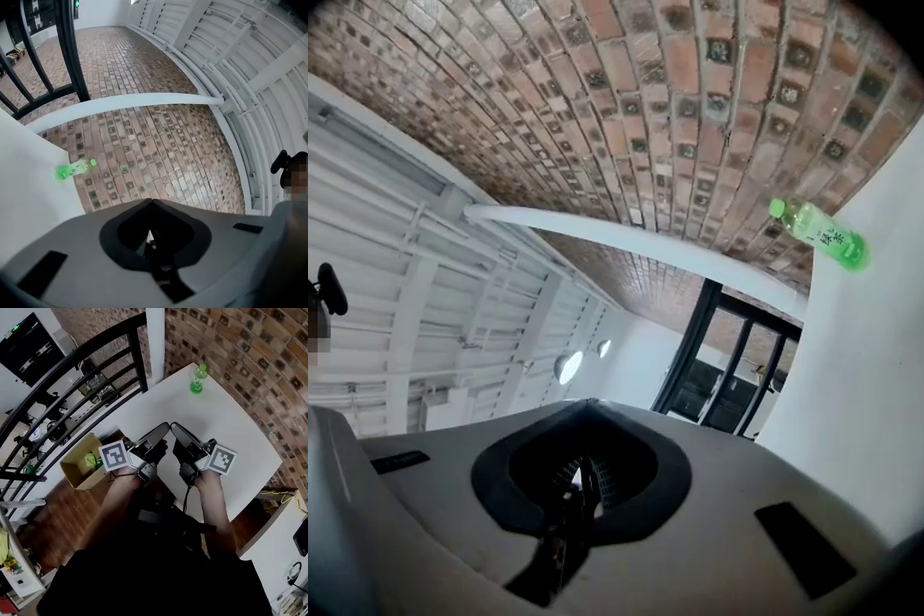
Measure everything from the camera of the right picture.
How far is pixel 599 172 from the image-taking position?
0.578m

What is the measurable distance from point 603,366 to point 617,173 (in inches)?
218.09

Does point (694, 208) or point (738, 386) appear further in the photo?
point (738, 386)

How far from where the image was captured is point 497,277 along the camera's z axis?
1.789m

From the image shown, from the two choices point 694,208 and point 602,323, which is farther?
point 602,323

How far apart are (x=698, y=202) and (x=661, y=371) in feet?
17.222

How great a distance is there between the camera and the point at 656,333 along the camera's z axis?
544.8 centimetres

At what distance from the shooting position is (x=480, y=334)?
1.931 meters

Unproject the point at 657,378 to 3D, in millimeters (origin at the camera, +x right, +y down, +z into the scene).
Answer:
(1253, 2063, 5189)

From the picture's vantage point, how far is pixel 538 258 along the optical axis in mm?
1990

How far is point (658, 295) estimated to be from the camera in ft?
7.163

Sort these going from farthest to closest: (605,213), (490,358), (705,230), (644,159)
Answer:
1. (490,358)
2. (605,213)
3. (705,230)
4. (644,159)

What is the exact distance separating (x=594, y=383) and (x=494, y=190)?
220.85 inches

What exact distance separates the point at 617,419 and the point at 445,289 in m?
2.248

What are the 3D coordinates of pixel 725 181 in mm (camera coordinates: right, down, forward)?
(315, -346, 417)

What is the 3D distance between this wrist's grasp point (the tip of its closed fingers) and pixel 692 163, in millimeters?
591

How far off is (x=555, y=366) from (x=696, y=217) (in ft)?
7.752

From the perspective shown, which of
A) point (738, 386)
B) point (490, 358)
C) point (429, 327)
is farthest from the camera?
point (738, 386)

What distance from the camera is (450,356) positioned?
1.694 metres

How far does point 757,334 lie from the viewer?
1.730 metres

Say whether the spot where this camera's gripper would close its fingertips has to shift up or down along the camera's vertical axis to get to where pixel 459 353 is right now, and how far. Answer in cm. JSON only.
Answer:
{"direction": "down", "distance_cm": 48.0}

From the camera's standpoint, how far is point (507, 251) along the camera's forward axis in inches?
64.85

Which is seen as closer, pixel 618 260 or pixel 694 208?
pixel 694 208

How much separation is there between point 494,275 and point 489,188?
3.448 ft

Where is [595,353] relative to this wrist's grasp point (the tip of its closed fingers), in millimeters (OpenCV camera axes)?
(-632, 1391, 5572)

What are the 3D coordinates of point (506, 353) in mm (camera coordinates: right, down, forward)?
(-1852, 779, 2693)

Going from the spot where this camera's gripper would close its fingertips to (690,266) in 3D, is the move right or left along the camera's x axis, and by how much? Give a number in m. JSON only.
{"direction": "right", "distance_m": 0.289}
